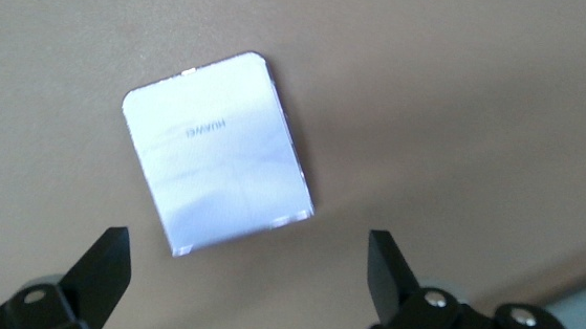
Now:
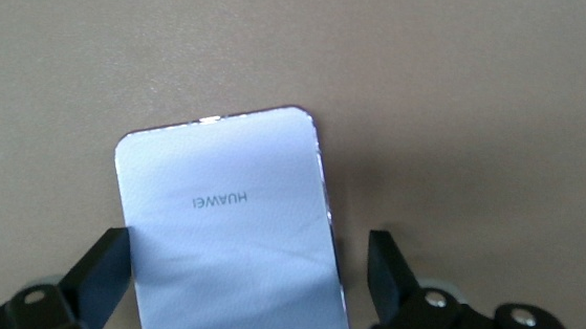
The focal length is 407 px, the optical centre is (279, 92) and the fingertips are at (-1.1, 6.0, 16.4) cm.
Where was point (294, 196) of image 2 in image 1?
[258, 117]
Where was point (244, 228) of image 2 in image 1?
[226, 145]
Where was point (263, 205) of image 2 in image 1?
[238, 127]
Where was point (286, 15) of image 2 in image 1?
out of view
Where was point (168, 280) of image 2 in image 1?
[178, 192]
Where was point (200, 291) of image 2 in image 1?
[202, 196]
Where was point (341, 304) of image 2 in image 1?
[304, 188]
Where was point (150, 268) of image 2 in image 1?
[163, 186]
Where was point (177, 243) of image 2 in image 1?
[180, 164]
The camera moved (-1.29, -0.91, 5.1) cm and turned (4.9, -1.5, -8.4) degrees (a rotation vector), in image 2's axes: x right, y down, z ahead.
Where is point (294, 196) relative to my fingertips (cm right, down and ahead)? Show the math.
Same point in image 1: (258, 117)
Lens distortion: small
Corrected for the turn = (258, 117) rotated by (-4.9, 1.5, 8.4) degrees = (262, 149)
Disparity in y = 149 − 196 = -47 px
Pixels from centre = 149 − 92 = 57 px
Depth = (focal length × move down − pixels from centre × move ahead) ÷ disparity = (407 × (-0.91) − 57 × 5.1) ÷ (-47) = (-370.37 − 290.7) ÷ (-47) = -661.07 ÷ (-47) = 14.1 cm
Right of the camera = (x − centre x) × depth ÷ focal length = (294 − 279) × 14.1 ÷ 407 = 0.5 cm
Down from the camera = (y − centre y) × depth ÷ focal length = (196 − 92) × 14.1 ÷ 407 = 3.6 cm
From the fingertips = (right, down, depth) − fingertips = (0.5, 3.6, 14.1) − (-1.1, 6.0, 16.4) = (1.6, -2.4, -2.3) cm
Between the fingers? no
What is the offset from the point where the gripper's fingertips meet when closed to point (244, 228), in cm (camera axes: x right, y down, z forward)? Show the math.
Same point in image 1: (226, 145)
Lens distortion: small
Corrected for the turn = (226, 145) rotated by (-4.9, 1.5, 8.4) degrees = (226, 173)
Disparity in y = 173 − 228 = -55 px
Pixels from centre = 173 − 92 = 81 px
Depth = (focal length × move down − pixels from centre × move ahead) ÷ disparity = (407 × (-0.91) − 81 × 5.1) ÷ (-55) = (-370.37 − 413.1) ÷ (-55) = -783.47 ÷ (-55) = 14.2 cm
Right of the camera = (x − centre x) × depth ÷ focal length = (244 − 279) × 14.2 ÷ 407 = -1.2 cm
Down from the camera = (y − centre y) × depth ÷ focal length = (228 − 92) × 14.2 ÷ 407 = 4.7 cm
From the fingertips = (right, down, depth) − fingertips = (-1.2, 4.7, 14.2) − (-1.1, 6.0, 16.4) = (-0.1, -1.3, -2.2) cm
Between the fingers? maybe
